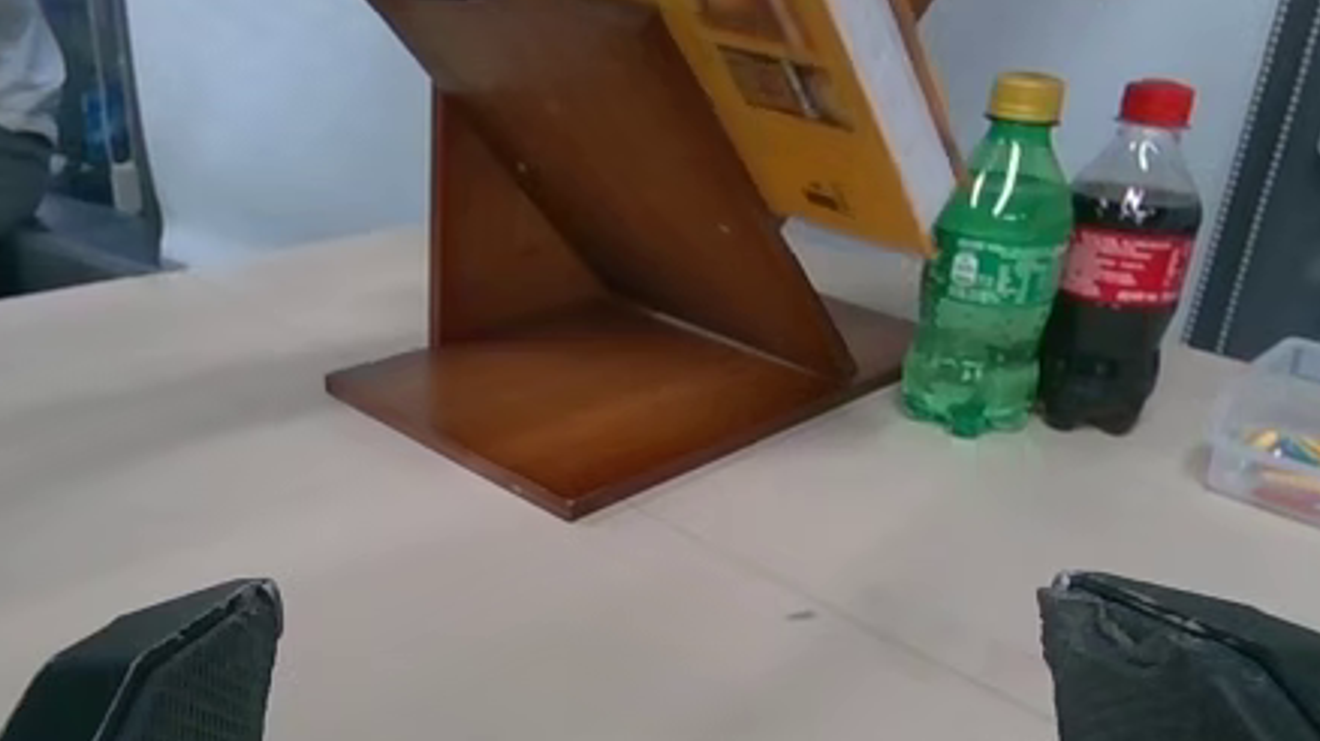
Based on the photo, the length of the cola bottle at column 1137, row 200 is estimated at 156 mm.
The distance from the cola bottle at column 1137, row 200 to the green bottle at column 1002, row 236 is 67 mm.
The green bottle at column 1002, row 236 sits 519 mm from the camera.
The physical width of the cola bottle at column 1137, row 200 comes out to 52 mm.
From where the picture was taken, the cola bottle at column 1137, row 200 is about 525 mm away.
